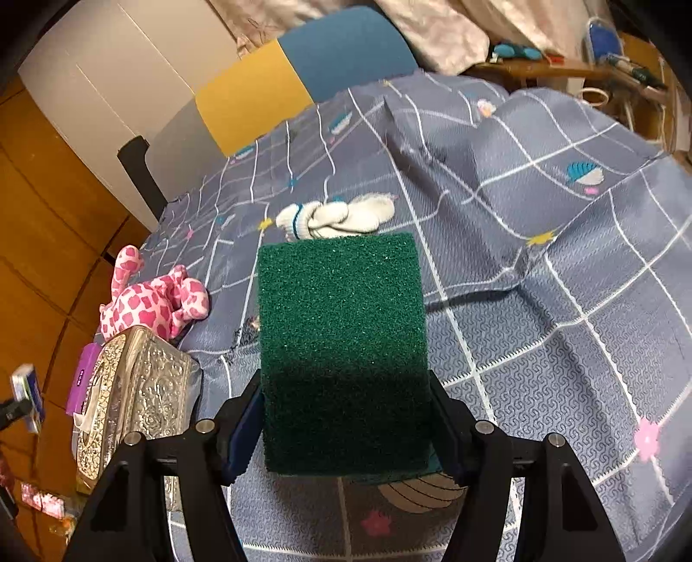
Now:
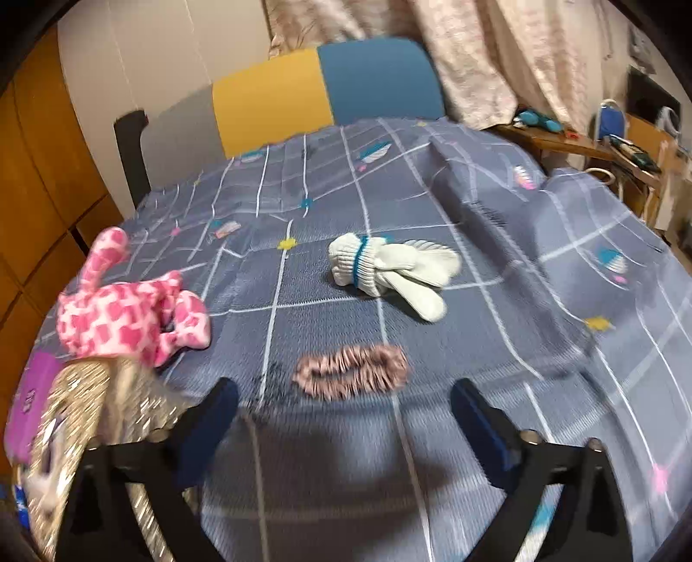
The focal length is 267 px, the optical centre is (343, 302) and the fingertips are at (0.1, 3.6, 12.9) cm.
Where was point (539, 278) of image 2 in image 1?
[481, 204]
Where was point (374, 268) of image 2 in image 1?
[308, 228]
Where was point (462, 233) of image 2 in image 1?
[407, 178]
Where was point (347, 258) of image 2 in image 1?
[289, 225]
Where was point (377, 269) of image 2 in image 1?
[311, 228]
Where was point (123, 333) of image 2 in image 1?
[141, 316]
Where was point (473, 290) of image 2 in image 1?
[409, 228]
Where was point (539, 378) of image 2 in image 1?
[464, 302]
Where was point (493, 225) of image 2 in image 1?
[434, 163]
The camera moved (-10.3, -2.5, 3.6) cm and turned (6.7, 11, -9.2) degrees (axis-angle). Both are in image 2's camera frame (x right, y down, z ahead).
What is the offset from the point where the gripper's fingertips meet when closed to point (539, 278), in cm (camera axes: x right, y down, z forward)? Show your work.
Match in image 1: (481, 204)
Lens distortion: too large to triangulate
Depth ≈ 22.2 cm
Right of the camera ≈ 20.5 cm
Down from the camera ≈ -2.5 cm
Offset = (right, down, depth) - fingertips = (20.5, -2.5, 22.2) - (0.1, 3.6, 12.9) = (20.4, -6.1, 9.3) cm
Between the fingers? no
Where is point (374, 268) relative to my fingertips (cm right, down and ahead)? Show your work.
Match in image 1: (308, 228)
Lens distortion: small
Without the rotation = (308, 228) rotated by (-6.7, -11, 9.2) degrees = (266, 250)
Shift in x = 266 - 374 = -108 px
Pixels from centre = 266 - 343 = -77 px
Depth = (focal length · move right - pixels from centre · move ahead) / shift = (267 · (-10.3) - (-77) · 3.6) / (-108) = (-2750.1 - (-277.2)) / (-108) = -2472.9 / (-108) = 22.9 cm
Right of the camera = (x - centre x) · depth / focal length = (374 - 343) · 22.9 / 267 = 2.7 cm
Down from the camera = (y - centre y) · depth / focal length = (268 - 302) · 22.9 / 267 = -2.9 cm
Offset = (right, down, depth) - fingertips = (2.7, -2.9, 22.9) - (0.1, 3.6, 12.9) = (2.6, -6.5, 10.0) cm
Between the fingers? no
